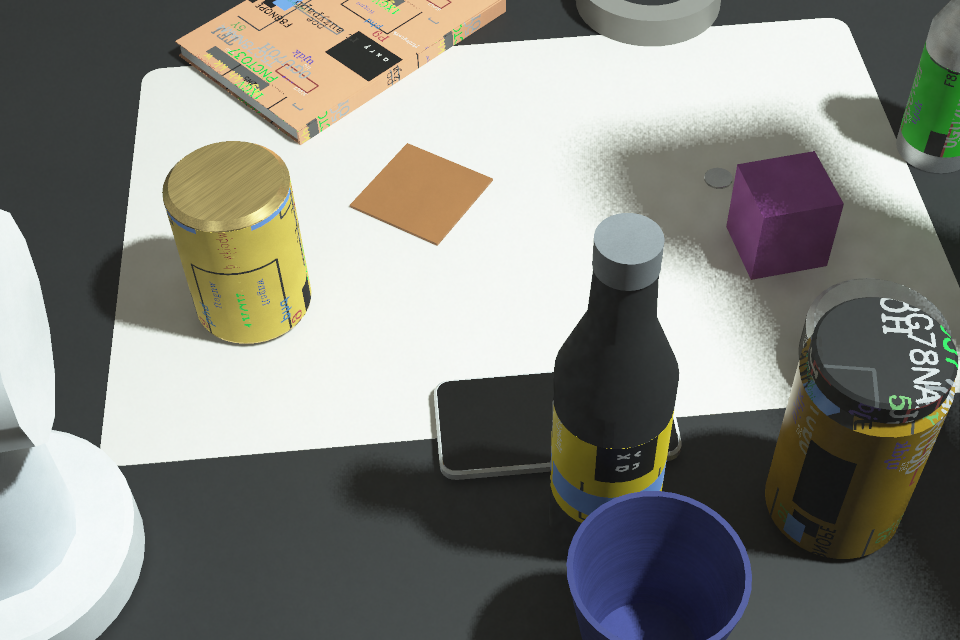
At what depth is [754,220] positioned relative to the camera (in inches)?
32.25

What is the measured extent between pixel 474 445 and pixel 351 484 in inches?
2.93

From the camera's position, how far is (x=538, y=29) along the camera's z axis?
1014 mm

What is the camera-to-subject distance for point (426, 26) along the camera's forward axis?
99.6 centimetres

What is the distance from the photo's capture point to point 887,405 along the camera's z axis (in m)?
0.609

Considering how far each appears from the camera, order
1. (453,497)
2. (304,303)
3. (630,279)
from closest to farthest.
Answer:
1. (630,279)
2. (453,497)
3. (304,303)

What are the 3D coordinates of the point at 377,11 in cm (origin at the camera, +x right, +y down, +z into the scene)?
(-7.9, -23.7, 100.9)

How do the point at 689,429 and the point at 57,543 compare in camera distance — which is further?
the point at 689,429

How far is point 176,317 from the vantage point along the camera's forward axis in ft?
2.747

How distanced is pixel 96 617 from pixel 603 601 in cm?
26.4

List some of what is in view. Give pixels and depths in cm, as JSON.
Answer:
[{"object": "block", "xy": [783, 215], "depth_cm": 80.4}, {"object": "jar", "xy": [859, 425], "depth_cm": 62.3}]

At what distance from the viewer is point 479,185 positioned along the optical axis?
903 millimetres

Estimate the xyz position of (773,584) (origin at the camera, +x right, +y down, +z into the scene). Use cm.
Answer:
(15.9, 14.3, 70.9)

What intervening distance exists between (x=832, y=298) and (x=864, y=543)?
6.29 inches

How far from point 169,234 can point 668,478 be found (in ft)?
1.228

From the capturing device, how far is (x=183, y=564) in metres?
0.725

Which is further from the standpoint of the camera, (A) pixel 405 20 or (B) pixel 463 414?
(A) pixel 405 20

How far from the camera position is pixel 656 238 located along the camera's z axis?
55.8 cm
